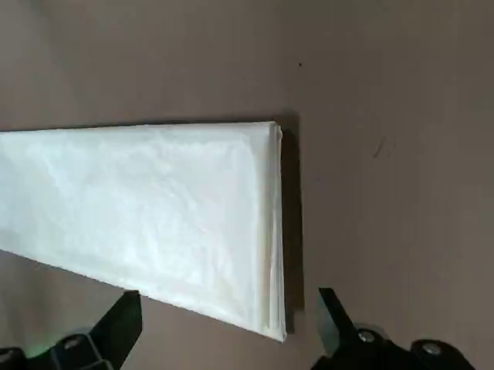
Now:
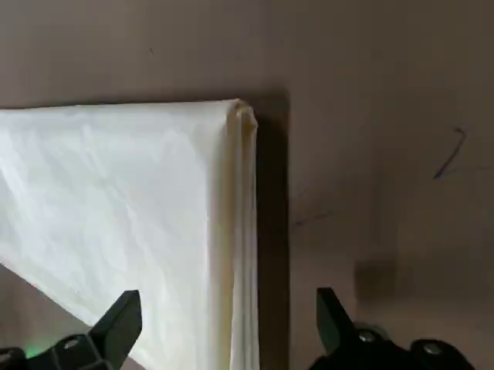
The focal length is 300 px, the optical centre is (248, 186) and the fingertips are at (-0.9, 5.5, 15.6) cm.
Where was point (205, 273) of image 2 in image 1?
[253, 233]
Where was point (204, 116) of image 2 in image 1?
[254, 131]
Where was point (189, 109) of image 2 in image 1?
[243, 127]
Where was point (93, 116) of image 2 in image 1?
[164, 131]
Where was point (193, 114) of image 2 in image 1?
[246, 130]
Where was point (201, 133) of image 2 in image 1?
[252, 142]
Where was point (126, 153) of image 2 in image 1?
[190, 154]
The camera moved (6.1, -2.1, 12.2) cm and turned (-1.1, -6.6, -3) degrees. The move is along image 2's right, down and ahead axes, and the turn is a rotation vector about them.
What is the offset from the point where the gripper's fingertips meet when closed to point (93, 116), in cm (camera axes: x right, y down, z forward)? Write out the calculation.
Same point in image 1: (164, 131)
Lens distortion: small
Without the rotation = (164, 131) rotated by (1.1, 6.6, 3) degrees = (203, 123)
Shift in x = 203 - 93 = 110 px
Pixels from centre = 203 - 248 = -45 px
Depth = (focal length * move right - pixels from centre * move ahead) / shift = (300 * 6.1 - (-45) * 12.2) / 110 = (1830 - (-549)) / 110 = 2379 / 110 = 21.6 cm
Right of the camera ~ -11.3 cm
Down from the camera ~ -5.1 cm
From the fingertips = (right, down, depth) - fingertips = (-11.3, -5.1, 21.6) - (-0.9, 5.5, 15.6) = (-10.4, -10.6, 6.0) cm
Would closing now pinch that exact spot? no
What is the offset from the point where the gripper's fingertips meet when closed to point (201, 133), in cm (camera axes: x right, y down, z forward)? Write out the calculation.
Same point in image 1: (252, 142)
Lens distortion: small
Without the rotation = (252, 142) rotated by (1.1, 6.6, 3) degrees = (289, 137)
Shift in x = 289 - 201 = 88 px
Pixels from centre = 289 - 248 = 41 px
Depth = (focal length * move right - pixels from centre * move ahead) / shift = (300 * 6.1 - 41 * 12.2) / 88 = (1830 - 500.2) / 88 = 1329.8 / 88 = 15.1 cm
Right of the camera = (x - centre x) * depth / focal length = (201 - 248) * 15.1 / 300 = -2.4 cm
Down from the camera = (y - centre y) * depth / focal length = (133 - 186) * 15.1 / 300 = -2.7 cm
From the fingertips = (right, down, depth) - fingertips = (-2.4, -2.7, 15.1) - (-0.9, 5.5, 15.6) = (-1.5, -8.2, -0.5) cm
Would closing now pinch that exact spot? no
